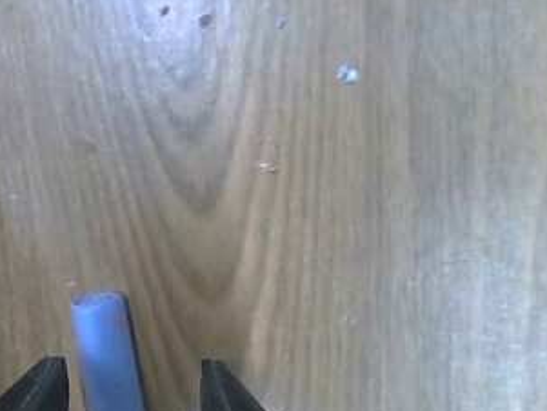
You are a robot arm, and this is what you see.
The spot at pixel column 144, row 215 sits 0.156 meters from the camera.
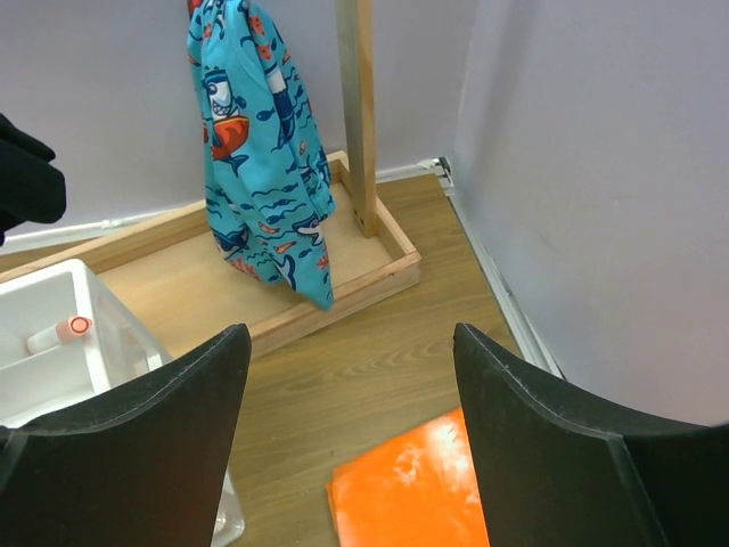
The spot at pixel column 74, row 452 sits 0.062 meters from the camera.
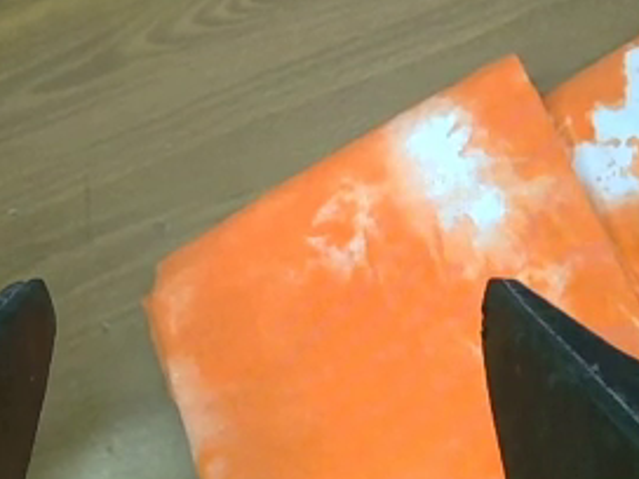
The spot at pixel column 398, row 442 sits 0.335 meters from the camera.
